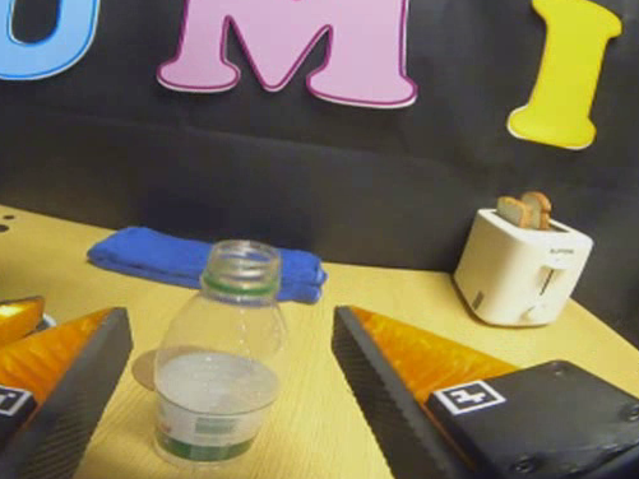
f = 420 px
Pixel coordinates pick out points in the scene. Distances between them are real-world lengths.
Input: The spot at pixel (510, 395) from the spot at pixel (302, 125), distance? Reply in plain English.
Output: In the real scene, the spot at pixel (510, 395) and the spot at pixel (302, 125) are separated by 581 mm, point to point.
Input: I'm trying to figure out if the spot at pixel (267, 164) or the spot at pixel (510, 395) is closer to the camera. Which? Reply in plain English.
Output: Comparing how far the spot at pixel (267, 164) and the spot at pixel (510, 395) are from the camera, the nearer is the spot at pixel (510, 395).
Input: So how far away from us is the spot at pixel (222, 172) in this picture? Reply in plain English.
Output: Seen from the camera, the spot at pixel (222, 172) lies at a depth of 644 mm.
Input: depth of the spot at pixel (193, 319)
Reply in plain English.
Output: Looking through the camera, the spot at pixel (193, 319) is about 204 mm away.
